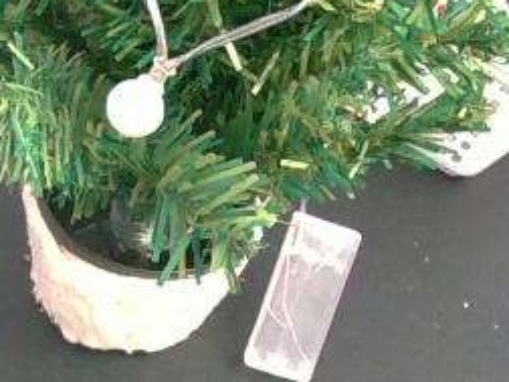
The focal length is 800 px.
1. With the camera turning rightward, would whatever is at the centre of the current view leave the shot later or earlier than the white pot seen at [104, 304]?
a. earlier b. later
b.
2. Measuring x from the photo's centre, increasing to the right, is the white pot seen at [104, 304]'s horizontal error positive or negative?
a. negative b. positive
a.
3. Turning the picture 90 degrees clockwise into portrait, which half would hold the white ball seen at [136, 102], the bottom or top?
a. bottom b. top
b.
